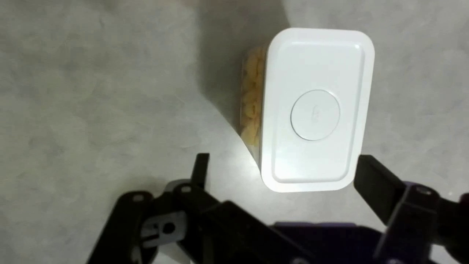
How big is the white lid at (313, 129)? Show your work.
Actual size ≈ 15.6 cm
Endpoints: (309, 190), (322, 29)
Size in pixels = √((322 - 309)² + (190 - 29)²) = 162 px
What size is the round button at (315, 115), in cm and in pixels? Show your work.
Actual size ≈ 4.9 cm
Endpoints: (315, 90), (315, 140)
Size in pixels = 140 - 90 = 50 px
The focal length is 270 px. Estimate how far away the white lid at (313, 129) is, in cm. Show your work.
Distance from the camera = focal length · actual size / size in pixels = 270 · 15.6 / 162 = 26.0 cm
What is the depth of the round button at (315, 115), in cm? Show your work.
Distance from the camera = focal length · actual size / size in pixels = 270 · 4.9 / 50 = 26.5 cm
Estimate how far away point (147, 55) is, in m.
0.38
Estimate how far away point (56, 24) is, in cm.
35.2
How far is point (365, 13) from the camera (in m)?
0.41
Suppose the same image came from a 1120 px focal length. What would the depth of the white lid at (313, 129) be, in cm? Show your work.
Distance from the camera = focal length · actual size / size in pixels = 1120 · 15.6 / 162 = 107.9 cm
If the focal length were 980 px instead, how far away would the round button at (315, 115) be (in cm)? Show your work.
Distance from the camera = focal length · actual size / size in pixels = 980 · 4.9 / 50 = 96.0 cm
